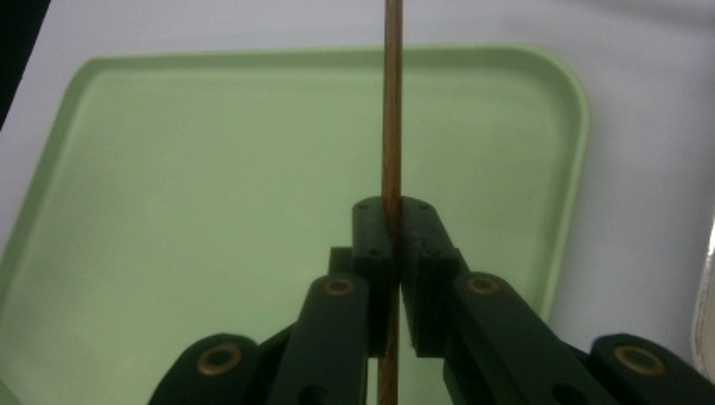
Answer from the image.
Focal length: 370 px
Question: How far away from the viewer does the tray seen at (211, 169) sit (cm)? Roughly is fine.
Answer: Approx. 22 cm.

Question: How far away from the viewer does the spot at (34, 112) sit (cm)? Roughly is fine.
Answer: Approx. 37 cm.

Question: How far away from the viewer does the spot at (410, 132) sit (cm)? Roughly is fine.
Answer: Approx. 16 cm.

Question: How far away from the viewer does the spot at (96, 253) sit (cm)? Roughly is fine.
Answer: Approx. 27 cm.

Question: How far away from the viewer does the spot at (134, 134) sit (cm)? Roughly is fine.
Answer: Approx. 27 cm.

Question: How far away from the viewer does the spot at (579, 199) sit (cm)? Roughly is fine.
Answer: Approx. 13 cm.

